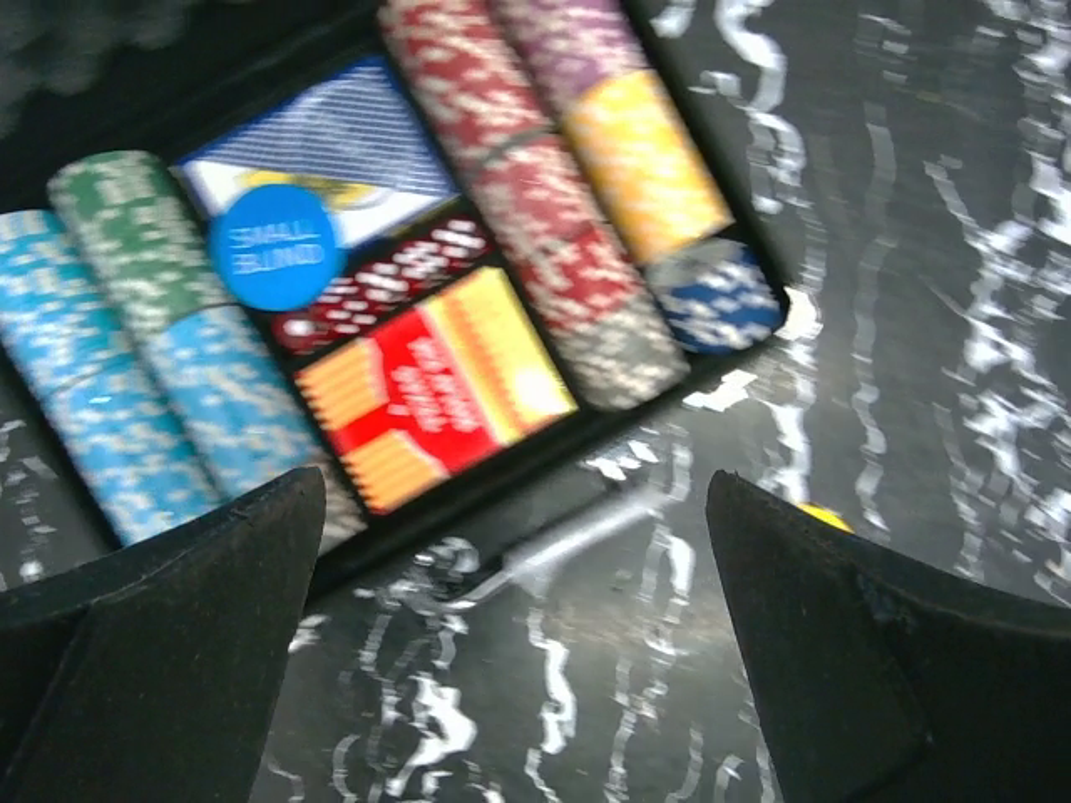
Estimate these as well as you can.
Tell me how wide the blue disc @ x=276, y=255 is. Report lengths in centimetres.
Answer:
Approximately 4.8 centimetres.
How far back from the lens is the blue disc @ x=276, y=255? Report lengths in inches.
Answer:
Approximately 10.0 inches.
